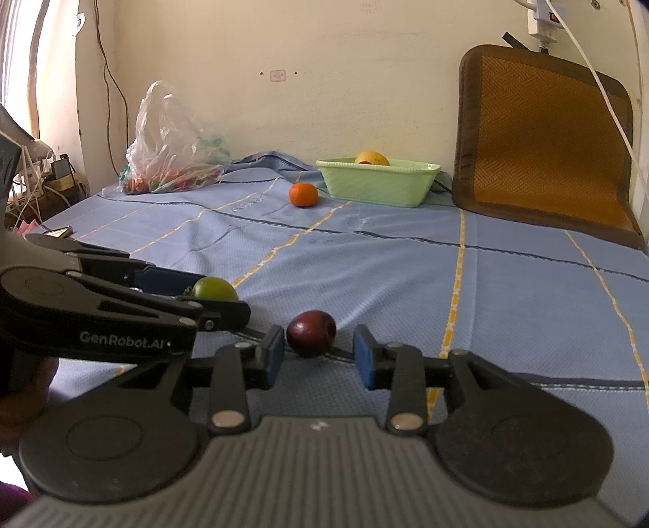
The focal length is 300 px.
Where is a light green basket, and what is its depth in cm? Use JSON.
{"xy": [377, 182], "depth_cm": 37.9}
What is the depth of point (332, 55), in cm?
45.5
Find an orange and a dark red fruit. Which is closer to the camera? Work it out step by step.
Orange: pixel (304, 195), depth: about 37.5 cm
Dark red fruit: pixel (311, 332), depth: about 14.0 cm
Depths: 14.0 < 37.5
Closer: dark red fruit
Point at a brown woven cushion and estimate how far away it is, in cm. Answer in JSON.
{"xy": [544, 142], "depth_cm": 36.8}
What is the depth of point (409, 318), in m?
0.181
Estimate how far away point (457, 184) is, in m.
0.456
